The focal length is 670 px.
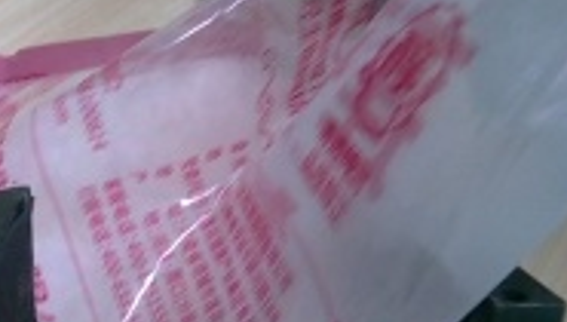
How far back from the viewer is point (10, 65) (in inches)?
7.97

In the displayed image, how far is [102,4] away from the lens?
9.31 inches

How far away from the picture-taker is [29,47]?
21.2cm

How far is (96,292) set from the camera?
0.121 metres

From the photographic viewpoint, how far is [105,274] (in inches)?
4.81

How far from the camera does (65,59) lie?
212 millimetres
